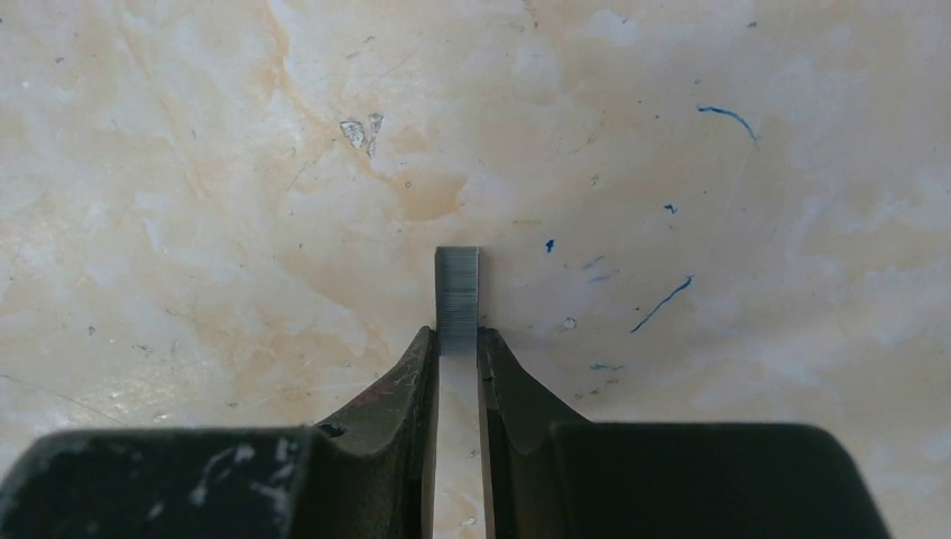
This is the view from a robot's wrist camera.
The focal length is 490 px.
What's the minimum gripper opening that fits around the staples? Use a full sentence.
For the staples, the width is 1.3cm.

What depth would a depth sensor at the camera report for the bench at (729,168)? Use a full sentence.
The bench lies at roughly 13.3cm from the camera.

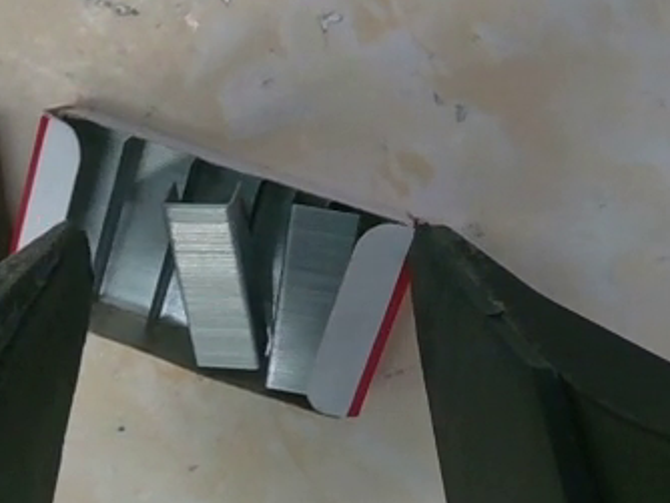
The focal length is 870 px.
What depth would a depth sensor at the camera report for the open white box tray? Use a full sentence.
The open white box tray lies at roughly 15.8cm from the camera.

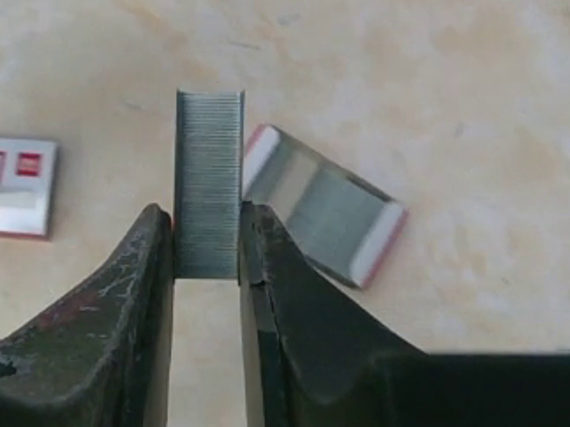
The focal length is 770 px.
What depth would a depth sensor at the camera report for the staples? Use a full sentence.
The staples lie at roughly 14.1cm from the camera.

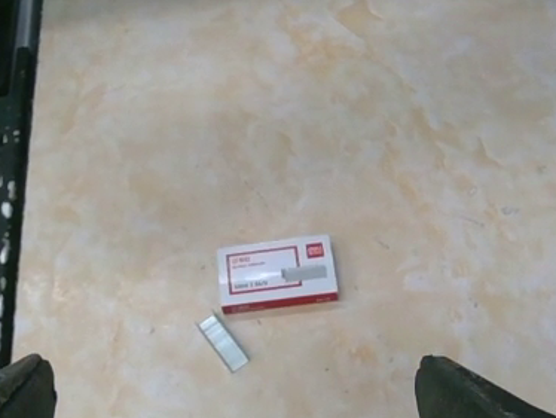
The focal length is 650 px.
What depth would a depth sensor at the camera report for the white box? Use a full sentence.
The white box lies at roughly 37.8cm from the camera.

